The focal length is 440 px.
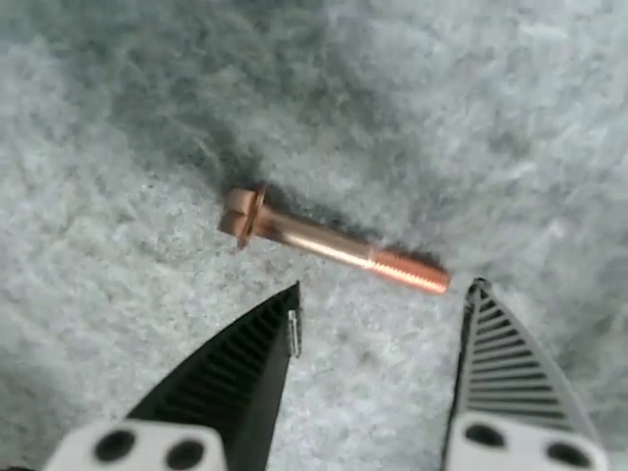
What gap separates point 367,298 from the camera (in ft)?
0.490

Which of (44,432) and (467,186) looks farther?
(44,432)

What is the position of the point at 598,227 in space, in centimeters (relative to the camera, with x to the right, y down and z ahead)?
(9.2, -0.3, 14.3)

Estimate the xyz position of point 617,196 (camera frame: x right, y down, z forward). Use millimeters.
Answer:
(96, -12, 140)

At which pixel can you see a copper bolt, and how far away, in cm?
[330,243], 13.6 cm

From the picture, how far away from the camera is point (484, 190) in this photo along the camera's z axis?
0.137 meters

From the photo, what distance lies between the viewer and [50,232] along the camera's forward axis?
0.448ft

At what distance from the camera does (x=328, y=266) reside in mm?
144

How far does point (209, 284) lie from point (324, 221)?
0.043 m

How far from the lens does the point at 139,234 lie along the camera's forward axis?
138mm

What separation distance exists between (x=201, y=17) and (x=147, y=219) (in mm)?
60

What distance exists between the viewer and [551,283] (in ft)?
0.491

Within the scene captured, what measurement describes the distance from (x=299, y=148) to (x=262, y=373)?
6.5 centimetres

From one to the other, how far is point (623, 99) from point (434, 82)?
0.186 ft

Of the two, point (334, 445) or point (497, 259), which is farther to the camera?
point (334, 445)

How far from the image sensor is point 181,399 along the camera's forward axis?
0.087m

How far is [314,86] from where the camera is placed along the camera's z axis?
0.124m
